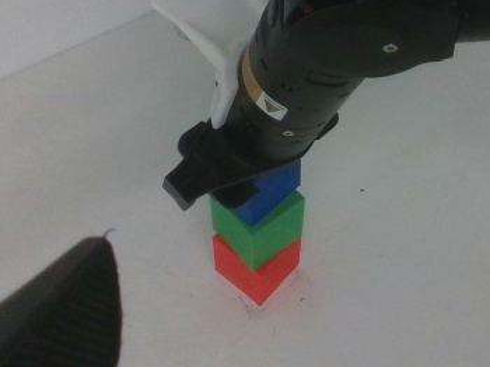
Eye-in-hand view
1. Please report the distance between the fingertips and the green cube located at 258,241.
Roughly 33.3 centimeters.
